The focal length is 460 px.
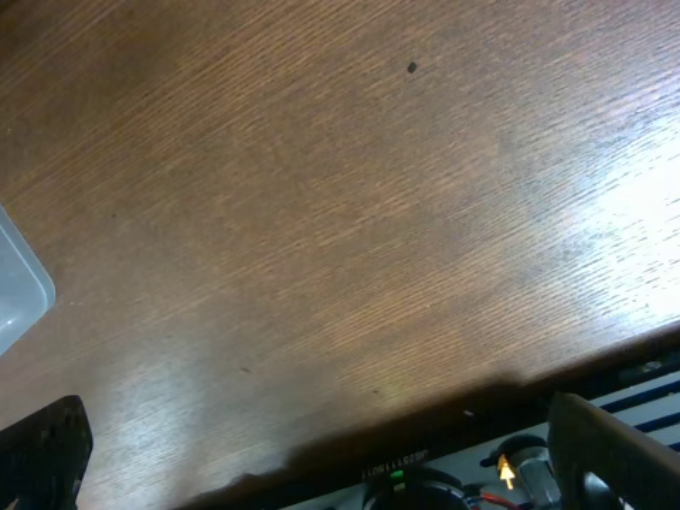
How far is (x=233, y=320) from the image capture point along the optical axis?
27.5 centimetres

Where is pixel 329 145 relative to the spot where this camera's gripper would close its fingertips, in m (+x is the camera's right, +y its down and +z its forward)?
(0.001, -0.090, 0.138)

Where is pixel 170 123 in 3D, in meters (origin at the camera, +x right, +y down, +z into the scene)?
(-0.089, -0.068, 0.234)

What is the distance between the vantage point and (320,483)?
0.998ft

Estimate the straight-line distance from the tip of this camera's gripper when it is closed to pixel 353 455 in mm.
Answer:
233

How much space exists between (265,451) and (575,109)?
0.273 m

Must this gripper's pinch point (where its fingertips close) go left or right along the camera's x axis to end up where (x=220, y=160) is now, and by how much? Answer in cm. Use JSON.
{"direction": "left", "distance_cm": 5.7}

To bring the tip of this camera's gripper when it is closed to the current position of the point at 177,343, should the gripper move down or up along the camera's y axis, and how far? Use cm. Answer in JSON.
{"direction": "down", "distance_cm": 2.1}

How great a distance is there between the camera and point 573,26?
0.679 ft

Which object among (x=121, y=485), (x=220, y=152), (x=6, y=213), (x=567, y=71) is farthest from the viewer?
(x=121, y=485)

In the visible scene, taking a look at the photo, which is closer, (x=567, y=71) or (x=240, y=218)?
(x=567, y=71)

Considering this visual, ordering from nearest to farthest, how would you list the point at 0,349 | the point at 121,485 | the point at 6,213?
the point at 6,213, the point at 0,349, the point at 121,485

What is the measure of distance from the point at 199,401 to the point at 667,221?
286 millimetres

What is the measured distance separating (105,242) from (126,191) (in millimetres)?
36

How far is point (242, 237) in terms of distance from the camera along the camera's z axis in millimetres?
254

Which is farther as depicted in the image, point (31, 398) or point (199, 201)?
point (31, 398)

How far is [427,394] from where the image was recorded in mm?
284

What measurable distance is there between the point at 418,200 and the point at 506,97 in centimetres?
6.3

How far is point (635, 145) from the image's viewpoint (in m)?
0.223

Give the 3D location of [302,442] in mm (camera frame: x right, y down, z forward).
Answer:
(-25, 125, 305)

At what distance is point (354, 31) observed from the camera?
21.3cm

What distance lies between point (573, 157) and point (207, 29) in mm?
186

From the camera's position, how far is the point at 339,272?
25.8 cm

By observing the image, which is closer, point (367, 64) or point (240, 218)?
point (367, 64)

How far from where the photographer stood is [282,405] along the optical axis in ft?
0.968

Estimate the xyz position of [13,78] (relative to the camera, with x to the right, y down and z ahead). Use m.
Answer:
(-0.173, -0.094, 0.230)

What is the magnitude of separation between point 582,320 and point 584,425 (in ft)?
0.634
